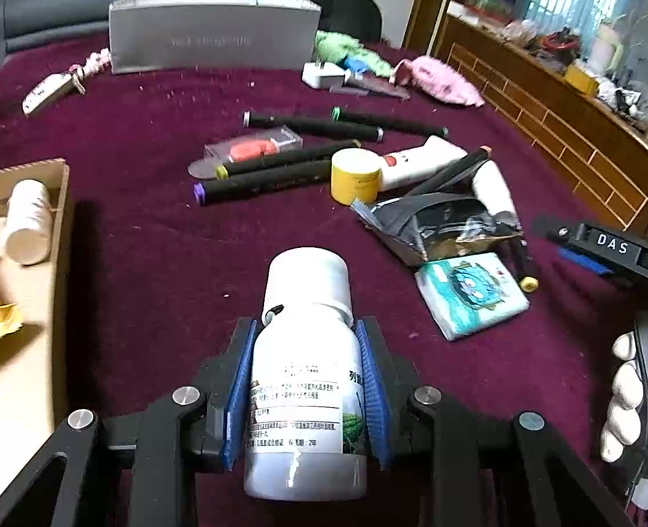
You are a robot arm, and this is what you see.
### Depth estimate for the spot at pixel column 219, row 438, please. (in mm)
around 69 mm

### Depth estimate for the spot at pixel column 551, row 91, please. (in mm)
around 804 mm

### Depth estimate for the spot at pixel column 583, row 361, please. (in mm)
around 225 mm

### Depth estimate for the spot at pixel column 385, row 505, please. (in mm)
around 144 mm

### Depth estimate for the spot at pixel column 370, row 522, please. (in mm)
around 137 mm

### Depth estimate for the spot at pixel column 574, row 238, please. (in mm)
around 187 mm

